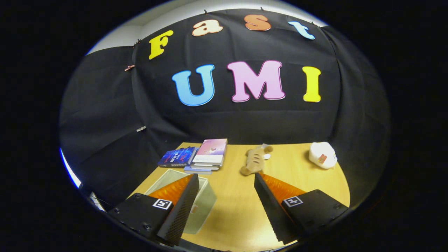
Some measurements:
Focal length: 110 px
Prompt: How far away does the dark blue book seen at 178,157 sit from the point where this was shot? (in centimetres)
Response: 66.7 cm

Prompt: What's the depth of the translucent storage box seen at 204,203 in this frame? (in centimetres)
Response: 32.0 cm

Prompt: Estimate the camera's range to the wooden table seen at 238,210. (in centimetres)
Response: 35.1 cm

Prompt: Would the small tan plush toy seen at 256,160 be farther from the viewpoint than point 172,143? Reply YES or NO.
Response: NO

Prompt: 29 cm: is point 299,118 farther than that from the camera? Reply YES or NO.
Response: YES

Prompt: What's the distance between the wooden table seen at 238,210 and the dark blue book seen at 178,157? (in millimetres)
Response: 502 mm

